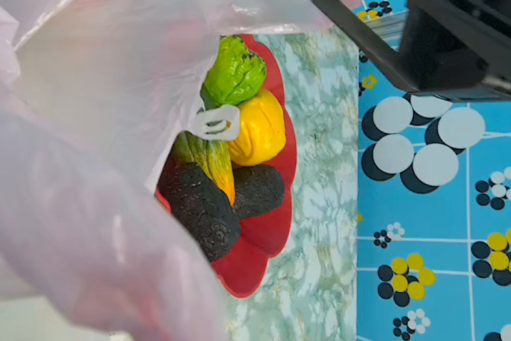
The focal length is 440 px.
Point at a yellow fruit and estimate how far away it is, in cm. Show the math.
Pixel: (259, 142)
Opposite edges: (252, 97), (260, 163)
Size in pixels = sqrt((260 - 252)^2 + (163 - 97)^2) = 66 px
Physical size ≈ 6.3 cm
Distance = focal length * physical size / size in pixels = 440 * 6.3 / 66 = 42.0 cm
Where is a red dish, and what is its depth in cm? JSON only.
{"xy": [264, 231], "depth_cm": 46.7}
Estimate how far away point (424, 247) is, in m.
0.794
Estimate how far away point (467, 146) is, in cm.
81.1
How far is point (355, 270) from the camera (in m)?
0.789
